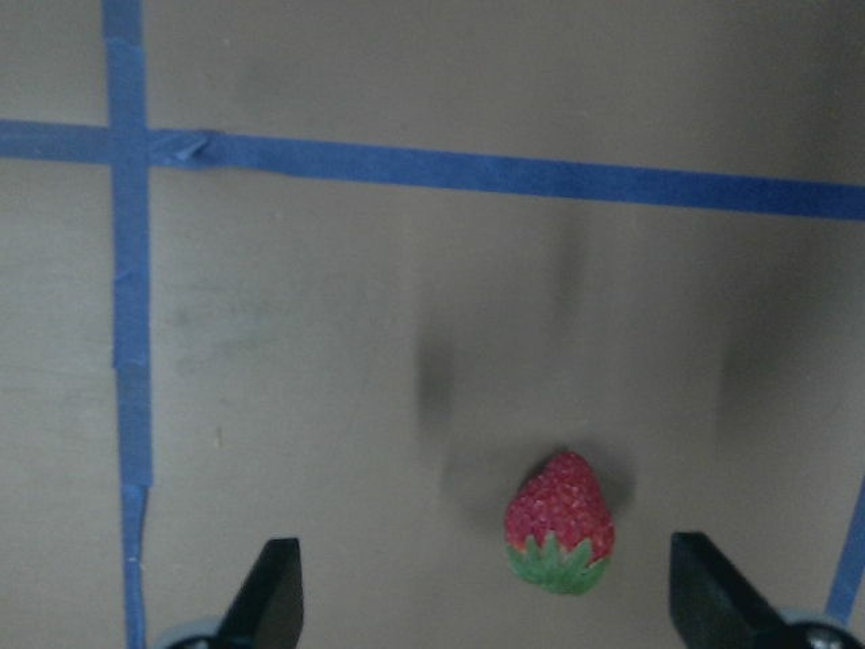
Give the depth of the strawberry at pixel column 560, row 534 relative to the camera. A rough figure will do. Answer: 177 millimetres
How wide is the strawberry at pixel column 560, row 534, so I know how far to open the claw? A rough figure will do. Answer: 31 millimetres
